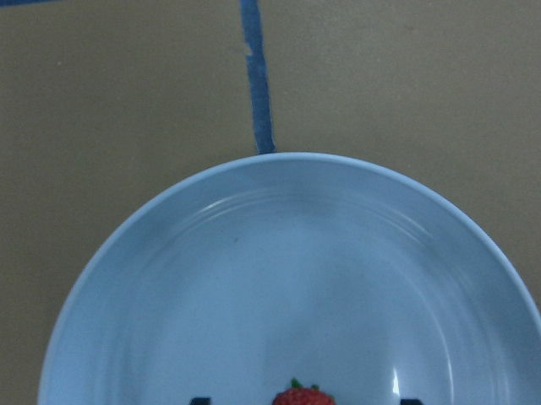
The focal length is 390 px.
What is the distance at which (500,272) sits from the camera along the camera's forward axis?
0.524ft

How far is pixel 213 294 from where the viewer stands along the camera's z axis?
0.178 metres

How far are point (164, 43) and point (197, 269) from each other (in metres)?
0.114

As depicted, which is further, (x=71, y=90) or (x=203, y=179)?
(x=71, y=90)

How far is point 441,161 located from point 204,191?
11.3 cm

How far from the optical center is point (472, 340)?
0.169 metres

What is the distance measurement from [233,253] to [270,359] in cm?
5.0

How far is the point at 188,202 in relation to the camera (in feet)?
0.559

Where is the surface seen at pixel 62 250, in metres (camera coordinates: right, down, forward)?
(-0.098, 0.023, 0.183)

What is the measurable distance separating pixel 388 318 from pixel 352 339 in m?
0.019

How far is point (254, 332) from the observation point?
175 millimetres

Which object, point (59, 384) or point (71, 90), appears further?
point (71, 90)

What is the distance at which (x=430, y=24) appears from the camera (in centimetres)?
19.8

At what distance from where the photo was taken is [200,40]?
0.646 feet

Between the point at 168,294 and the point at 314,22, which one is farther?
the point at 314,22

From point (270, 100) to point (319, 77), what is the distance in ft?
0.088

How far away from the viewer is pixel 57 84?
19.4 centimetres

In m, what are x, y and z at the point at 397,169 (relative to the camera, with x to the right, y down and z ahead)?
(0.061, -0.015, 0.188)

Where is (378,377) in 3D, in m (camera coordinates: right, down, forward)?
(0.047, 0.078, 0.172)

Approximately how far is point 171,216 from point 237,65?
0.272ft

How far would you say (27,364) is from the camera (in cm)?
17.7
